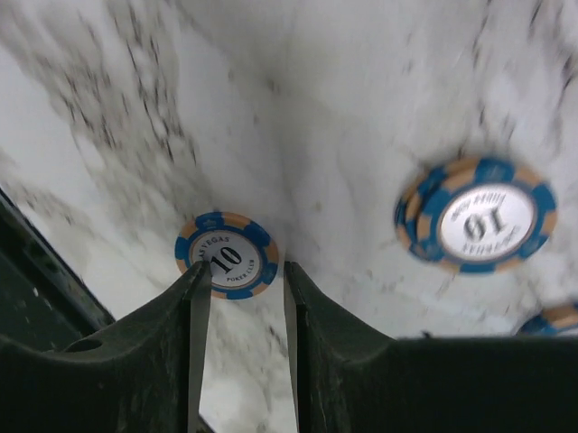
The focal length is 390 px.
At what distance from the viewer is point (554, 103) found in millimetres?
113

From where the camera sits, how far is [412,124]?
11.9cm

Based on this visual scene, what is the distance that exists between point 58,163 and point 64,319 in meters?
0.086

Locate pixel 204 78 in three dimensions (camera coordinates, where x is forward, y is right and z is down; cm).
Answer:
(11.6, -2.5, -4.1)

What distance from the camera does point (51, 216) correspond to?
0.484ft

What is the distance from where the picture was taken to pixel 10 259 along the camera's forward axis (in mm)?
164

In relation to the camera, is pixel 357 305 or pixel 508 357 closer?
pixel 508 357

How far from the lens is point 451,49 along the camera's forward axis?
0.354 ft

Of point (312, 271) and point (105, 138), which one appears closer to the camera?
point (105, 138)

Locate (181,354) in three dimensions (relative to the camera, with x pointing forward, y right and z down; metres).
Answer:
(0.089, -0.025, 0.032)

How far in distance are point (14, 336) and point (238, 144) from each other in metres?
0.162

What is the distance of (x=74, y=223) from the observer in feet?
0.487

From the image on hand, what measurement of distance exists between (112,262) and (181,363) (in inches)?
3.30

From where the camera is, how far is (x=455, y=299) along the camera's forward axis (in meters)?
0.153

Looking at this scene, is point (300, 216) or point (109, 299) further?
point (109, 299)

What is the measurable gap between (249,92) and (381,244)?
7.0 centimetres

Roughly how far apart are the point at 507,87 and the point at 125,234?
0.136 meters

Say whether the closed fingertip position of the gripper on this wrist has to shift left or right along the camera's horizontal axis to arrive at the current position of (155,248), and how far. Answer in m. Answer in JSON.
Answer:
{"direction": "left", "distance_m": 0.037}

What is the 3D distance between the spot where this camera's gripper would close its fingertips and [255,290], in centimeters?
1.4

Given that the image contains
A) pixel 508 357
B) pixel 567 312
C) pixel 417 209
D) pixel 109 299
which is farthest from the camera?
pixel 109 299

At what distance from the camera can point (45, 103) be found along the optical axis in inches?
4.86

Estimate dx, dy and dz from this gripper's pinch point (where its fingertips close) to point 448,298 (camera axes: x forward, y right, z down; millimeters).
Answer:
(4, 76, 11)

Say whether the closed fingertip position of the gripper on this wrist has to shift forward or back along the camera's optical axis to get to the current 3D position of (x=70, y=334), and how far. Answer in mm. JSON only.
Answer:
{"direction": "forward", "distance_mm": 36}

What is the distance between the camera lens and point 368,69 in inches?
4.41

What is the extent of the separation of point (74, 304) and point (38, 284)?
0.060ft

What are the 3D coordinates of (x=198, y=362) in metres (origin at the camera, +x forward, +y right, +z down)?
(0.115, -0.027, 0.043)

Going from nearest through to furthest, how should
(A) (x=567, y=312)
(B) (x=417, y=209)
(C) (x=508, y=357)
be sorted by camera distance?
1. (C) (x=508, y=357)
2. (B) (x=417, y=209)
3. (A) (x=567, y=312)
